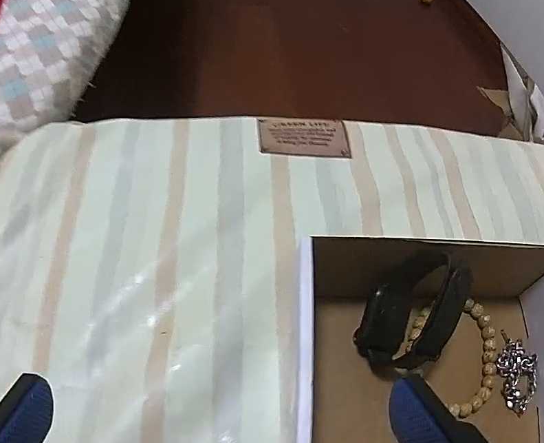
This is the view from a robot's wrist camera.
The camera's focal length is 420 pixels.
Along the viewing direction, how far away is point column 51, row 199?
Around 30.0cm.
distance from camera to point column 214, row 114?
Around 102.0cm.
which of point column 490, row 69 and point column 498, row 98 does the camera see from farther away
Point column 490, row 69.
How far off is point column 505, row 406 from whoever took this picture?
Around 22.8cm.
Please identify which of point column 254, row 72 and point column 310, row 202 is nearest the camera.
Point column 310, row 202.
